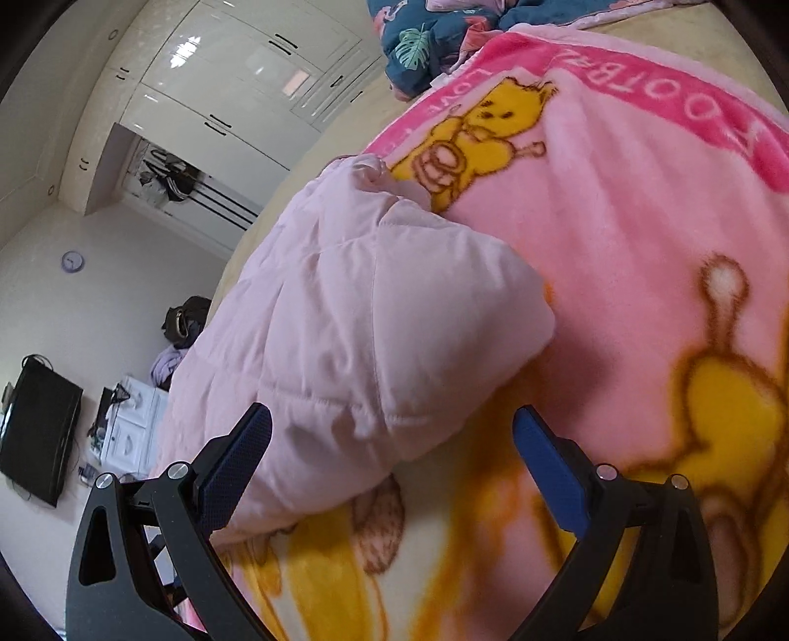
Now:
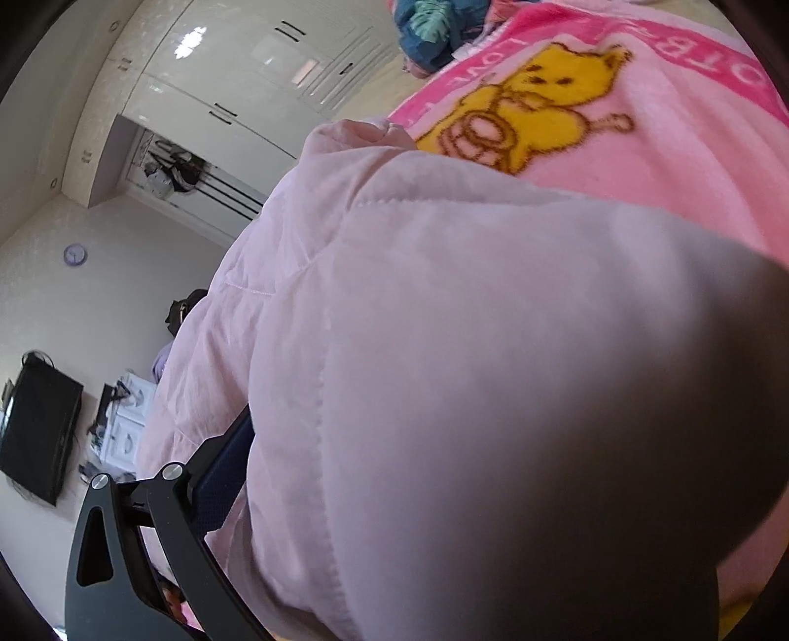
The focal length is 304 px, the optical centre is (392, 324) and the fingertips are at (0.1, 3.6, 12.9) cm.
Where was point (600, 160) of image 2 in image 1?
[517, 180]
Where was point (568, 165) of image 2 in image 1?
[496, 184]
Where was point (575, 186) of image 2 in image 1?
[495, 202]
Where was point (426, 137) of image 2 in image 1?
[404, 162]
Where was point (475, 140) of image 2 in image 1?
[438, 165]
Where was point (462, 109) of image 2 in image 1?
[432, 139]
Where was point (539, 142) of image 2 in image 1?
[480, 167]
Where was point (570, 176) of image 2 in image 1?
[496, 192]
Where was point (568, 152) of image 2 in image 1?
[498, 174]
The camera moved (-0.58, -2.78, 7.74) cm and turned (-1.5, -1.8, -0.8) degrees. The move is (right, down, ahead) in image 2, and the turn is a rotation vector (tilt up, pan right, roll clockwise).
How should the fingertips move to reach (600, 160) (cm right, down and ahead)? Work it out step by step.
In image 1: (517, 180)
Lens distortion: too large to triangulate
Depth ≈ 10.9 cm
Right of the camera ≈ 10.5 cm
Down from the camera ≈ -8.2 cm
From the fingertips = (right, down, depth) − fingertips = (10.5, -8.2, 10.9) − (0.1, 3.6, 12.9) = (10.4, -11.8, -2.0) cm
Is that point where the fingertips would close? no
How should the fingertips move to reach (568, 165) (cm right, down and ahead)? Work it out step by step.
In image 1: (496, 184)
Lens distortion: too large to triangulate
Depth ≈ 12.6 cm
Right of the camera ≈ 9.4 cm
Down from the camera ≈ -8.5 cm
From the fingertips = (right, down, depth) − fingertips = (9.4, -8.5, 12.6) − (0.1, 3.6, 12.9) = (9.3, -12.1, -0.3) cm
Is that point where the fingertips would close? no
